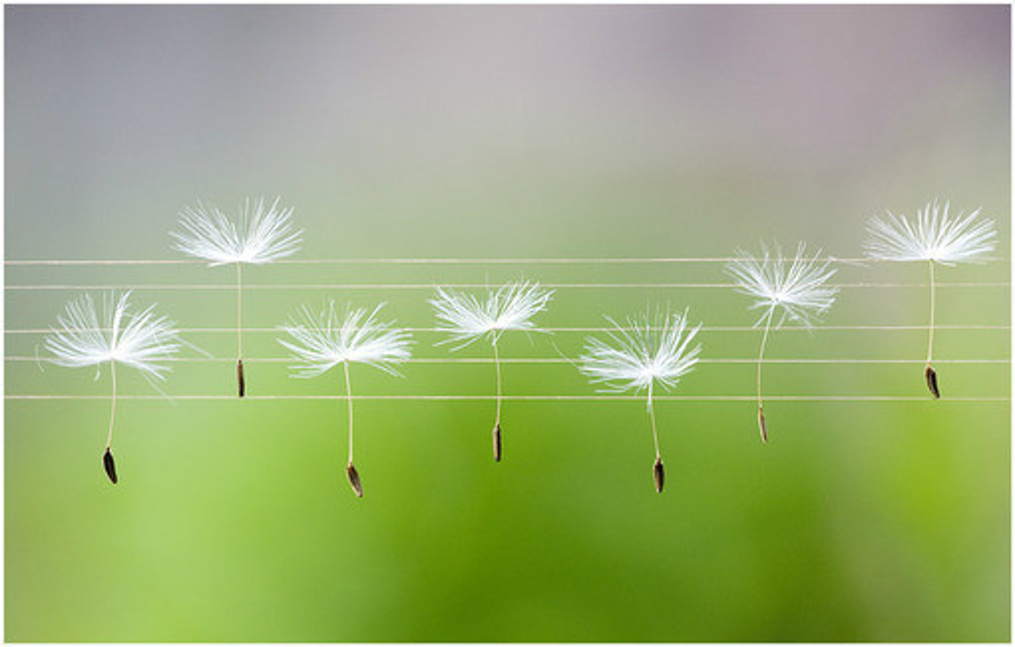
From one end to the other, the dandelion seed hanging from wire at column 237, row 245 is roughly 0.015 m.
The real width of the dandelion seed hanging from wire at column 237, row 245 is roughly 0.010 m.
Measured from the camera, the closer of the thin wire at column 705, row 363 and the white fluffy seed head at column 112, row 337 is the white fluffy seed head.
